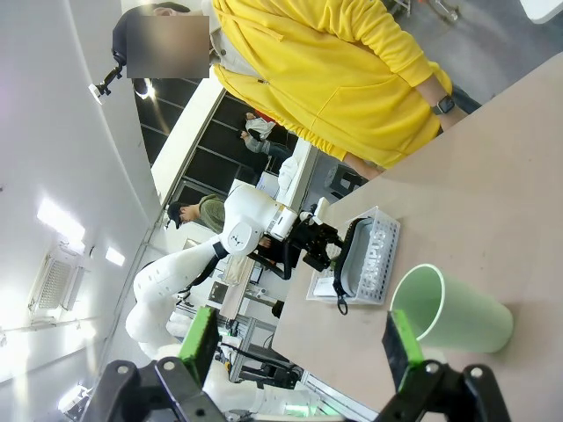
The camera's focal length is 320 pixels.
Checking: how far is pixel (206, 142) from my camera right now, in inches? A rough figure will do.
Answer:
234 inches
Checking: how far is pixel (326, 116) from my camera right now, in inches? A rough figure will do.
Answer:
31 inches
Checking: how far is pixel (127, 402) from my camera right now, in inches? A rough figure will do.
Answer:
3 inches
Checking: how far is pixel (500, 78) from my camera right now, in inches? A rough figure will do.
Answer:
61 inches
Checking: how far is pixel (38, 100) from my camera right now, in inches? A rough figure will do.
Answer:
59 inches
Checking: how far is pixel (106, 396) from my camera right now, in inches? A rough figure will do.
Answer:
3 inches
